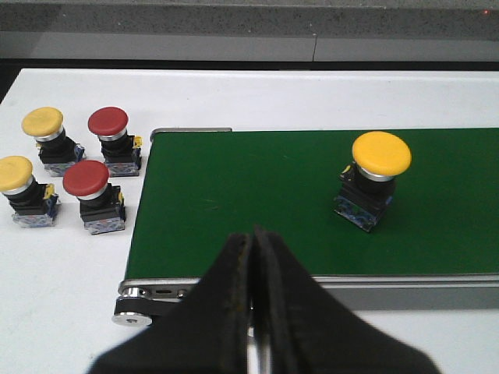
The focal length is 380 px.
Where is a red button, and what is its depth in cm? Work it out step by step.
Location: (107, 121)
Endpoints: (88, 121), (127, 121)
Apparent span = 127 - 88 = 39 px
Real span ≈ 3.6 cm
Depth = focal length · real span / apparent span = 380 · 3.6 / 39 = 35.1 cm
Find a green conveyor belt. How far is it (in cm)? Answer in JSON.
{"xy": [214, 185], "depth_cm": 33.3}
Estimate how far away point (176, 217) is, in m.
0.312
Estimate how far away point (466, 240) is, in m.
0.297
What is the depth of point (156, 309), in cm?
26.8
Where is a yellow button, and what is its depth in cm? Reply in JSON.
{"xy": [382, 153], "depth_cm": 25.8}
